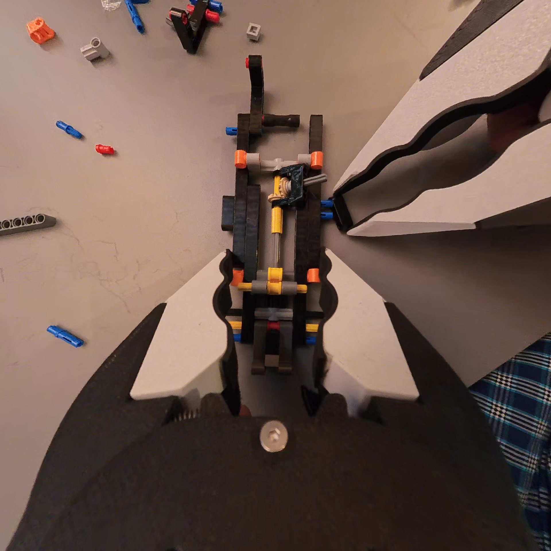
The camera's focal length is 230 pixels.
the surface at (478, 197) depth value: 0.10m
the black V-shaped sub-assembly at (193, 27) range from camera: 0.16m
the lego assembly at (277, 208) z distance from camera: 0.15m
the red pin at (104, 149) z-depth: 0.16m
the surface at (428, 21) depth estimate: 0.16m
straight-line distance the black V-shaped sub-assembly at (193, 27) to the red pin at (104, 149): 0.10m
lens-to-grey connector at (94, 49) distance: 0.16m
